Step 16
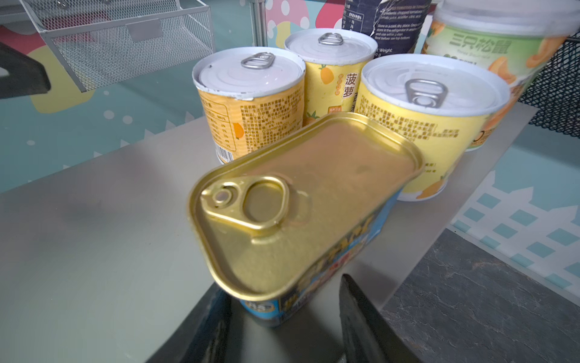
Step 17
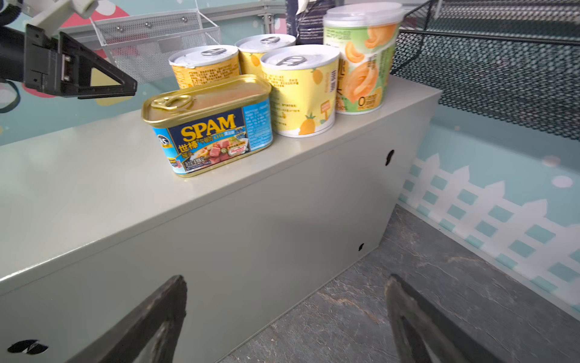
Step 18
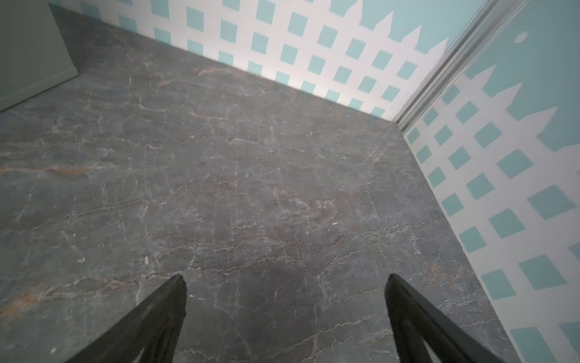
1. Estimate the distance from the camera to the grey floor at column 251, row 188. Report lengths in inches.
9.1
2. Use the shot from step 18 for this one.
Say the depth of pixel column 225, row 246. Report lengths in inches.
7.3
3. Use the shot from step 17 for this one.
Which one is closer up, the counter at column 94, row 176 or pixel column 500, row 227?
counter at column 94, row 176
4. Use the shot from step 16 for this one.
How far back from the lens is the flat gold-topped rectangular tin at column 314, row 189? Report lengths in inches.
3.3
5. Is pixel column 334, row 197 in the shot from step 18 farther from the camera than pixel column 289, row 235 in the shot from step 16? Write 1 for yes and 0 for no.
1
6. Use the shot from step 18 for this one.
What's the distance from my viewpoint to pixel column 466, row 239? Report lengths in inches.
12.7
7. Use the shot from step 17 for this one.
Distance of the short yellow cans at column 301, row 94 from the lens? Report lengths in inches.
7.0
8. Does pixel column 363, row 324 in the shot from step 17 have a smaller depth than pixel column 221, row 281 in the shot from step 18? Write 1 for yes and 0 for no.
0
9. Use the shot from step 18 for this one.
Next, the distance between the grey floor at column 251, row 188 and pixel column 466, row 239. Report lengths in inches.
13.8
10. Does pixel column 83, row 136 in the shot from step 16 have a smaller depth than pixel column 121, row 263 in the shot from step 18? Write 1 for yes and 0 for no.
0
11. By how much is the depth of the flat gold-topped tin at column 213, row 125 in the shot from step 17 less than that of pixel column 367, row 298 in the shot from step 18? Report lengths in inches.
1.4
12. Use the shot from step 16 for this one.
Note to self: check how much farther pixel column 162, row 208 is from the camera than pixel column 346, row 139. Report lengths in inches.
1.2
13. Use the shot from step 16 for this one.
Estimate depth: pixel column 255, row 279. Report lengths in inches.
2.4
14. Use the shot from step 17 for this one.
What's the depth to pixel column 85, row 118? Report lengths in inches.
21.5
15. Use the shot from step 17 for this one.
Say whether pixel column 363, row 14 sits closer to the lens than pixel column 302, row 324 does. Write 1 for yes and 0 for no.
1
